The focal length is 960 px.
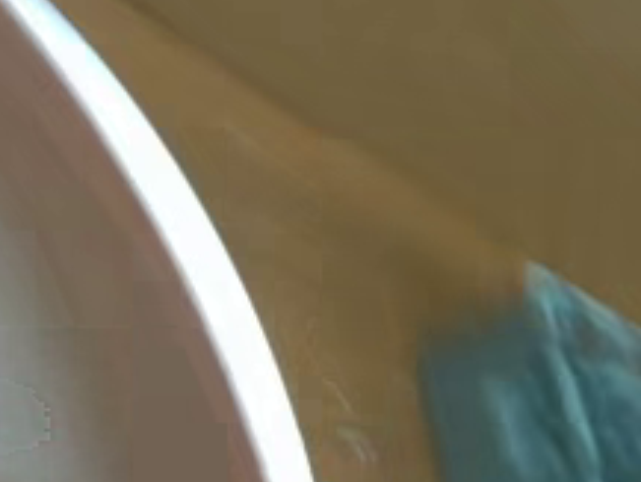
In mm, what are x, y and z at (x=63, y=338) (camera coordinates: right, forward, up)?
(-29, 108, -11)

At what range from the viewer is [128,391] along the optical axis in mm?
105

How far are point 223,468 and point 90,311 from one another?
0.076 feet

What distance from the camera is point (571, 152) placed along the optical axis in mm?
815

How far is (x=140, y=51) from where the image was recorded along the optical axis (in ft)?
2.067

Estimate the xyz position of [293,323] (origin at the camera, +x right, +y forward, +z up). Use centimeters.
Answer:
(-1.6, 59.5, -5.2)

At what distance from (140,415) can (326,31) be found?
1.994 ft

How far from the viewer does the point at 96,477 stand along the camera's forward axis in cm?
10.7

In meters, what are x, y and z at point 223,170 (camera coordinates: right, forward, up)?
(-0.063, 0.626, 0.045)

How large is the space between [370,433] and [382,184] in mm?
257

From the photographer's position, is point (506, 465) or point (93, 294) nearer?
point (93, 294)

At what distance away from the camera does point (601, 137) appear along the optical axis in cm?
80.6

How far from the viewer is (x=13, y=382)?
0.111m

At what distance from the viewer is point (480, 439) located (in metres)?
0.639

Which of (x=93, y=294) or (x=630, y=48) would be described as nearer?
(x=93, y=294)

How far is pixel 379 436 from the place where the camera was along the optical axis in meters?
0.598

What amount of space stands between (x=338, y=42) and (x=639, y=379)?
1.144 feet

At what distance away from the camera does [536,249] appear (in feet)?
3.020

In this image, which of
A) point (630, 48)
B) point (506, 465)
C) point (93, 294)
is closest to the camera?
point (93, 294)

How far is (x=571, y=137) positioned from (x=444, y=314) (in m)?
0.190

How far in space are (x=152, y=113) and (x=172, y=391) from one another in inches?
20.46

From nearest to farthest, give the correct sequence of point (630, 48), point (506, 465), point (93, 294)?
point (93, 294) < point (506, 465) < point (630, 48)
